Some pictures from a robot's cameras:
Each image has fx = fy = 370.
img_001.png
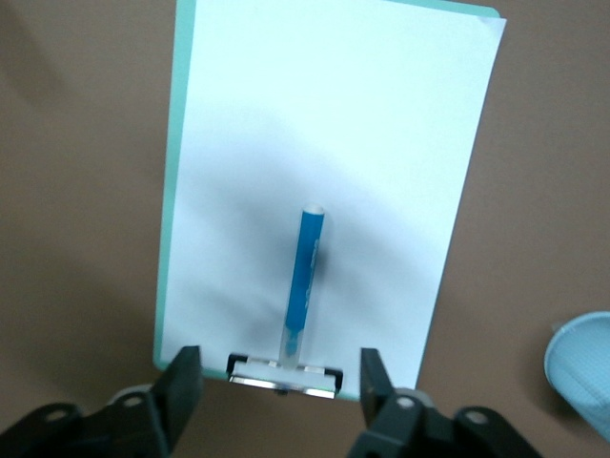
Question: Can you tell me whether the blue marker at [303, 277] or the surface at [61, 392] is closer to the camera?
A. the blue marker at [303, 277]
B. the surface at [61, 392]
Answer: A

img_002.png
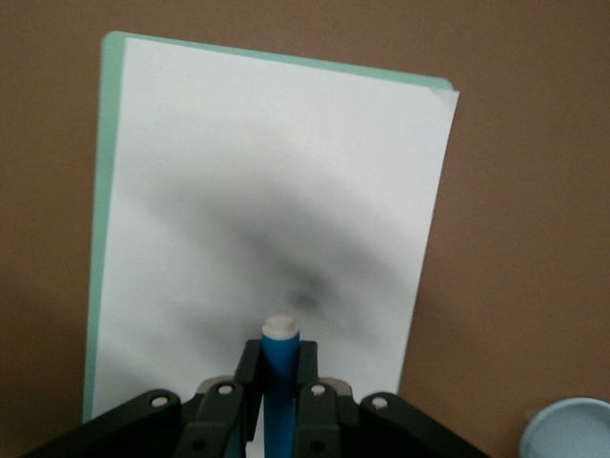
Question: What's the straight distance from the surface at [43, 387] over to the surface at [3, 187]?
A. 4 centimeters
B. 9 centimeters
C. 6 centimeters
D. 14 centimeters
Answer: D

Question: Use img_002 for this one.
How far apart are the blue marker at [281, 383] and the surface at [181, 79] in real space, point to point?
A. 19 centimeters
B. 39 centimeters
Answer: A

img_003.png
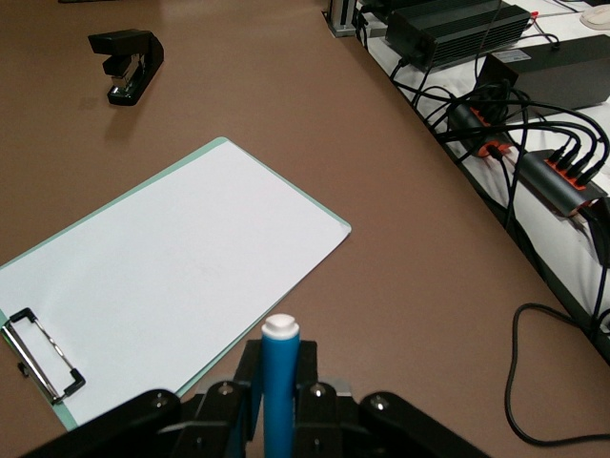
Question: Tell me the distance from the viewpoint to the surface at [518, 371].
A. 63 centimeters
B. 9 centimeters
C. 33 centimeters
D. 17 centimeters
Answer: C

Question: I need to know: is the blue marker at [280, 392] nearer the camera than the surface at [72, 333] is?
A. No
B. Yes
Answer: B

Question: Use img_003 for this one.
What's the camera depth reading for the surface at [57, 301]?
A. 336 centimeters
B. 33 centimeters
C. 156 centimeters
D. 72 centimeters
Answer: B

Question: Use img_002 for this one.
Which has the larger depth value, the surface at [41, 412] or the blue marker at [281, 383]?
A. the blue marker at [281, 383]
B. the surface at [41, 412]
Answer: B

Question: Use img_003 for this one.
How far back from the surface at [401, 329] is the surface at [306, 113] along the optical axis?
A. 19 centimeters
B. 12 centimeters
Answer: A

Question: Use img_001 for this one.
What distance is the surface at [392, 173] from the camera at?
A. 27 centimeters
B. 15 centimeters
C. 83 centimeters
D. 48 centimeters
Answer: A

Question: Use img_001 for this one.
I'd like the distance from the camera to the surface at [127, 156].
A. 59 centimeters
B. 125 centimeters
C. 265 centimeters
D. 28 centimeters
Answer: D

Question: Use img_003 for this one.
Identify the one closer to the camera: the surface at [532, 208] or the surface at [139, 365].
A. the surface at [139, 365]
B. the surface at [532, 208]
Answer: A

